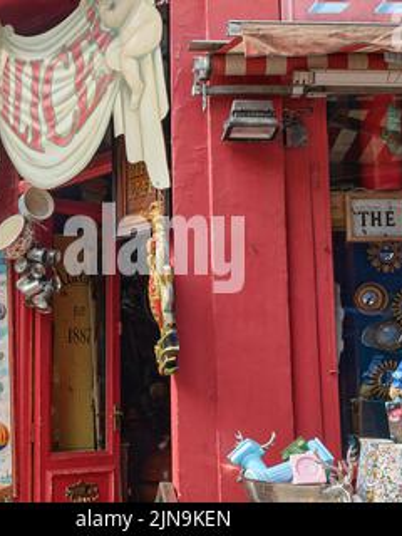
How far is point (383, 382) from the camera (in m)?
5.496
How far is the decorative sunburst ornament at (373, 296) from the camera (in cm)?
557.8
